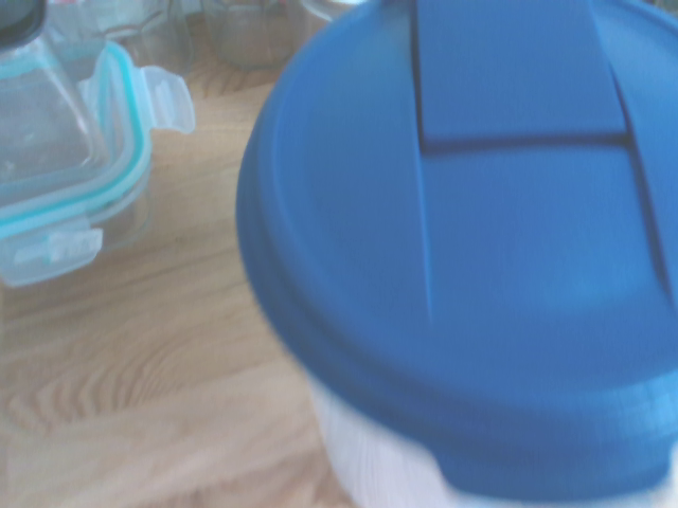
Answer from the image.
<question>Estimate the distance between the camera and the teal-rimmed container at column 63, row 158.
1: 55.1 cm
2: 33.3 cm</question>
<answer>2</answer>
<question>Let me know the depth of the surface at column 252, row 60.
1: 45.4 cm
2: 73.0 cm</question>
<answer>1</answer>
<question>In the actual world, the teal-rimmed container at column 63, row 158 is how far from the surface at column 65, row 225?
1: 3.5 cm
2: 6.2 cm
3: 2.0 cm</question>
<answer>1</answer>
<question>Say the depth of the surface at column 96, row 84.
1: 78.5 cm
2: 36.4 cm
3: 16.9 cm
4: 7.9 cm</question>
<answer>2</answer>
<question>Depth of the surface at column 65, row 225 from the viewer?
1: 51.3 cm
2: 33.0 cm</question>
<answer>2</answer>
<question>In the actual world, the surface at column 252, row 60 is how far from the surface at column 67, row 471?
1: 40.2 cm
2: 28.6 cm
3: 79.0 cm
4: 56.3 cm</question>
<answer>2</answer>
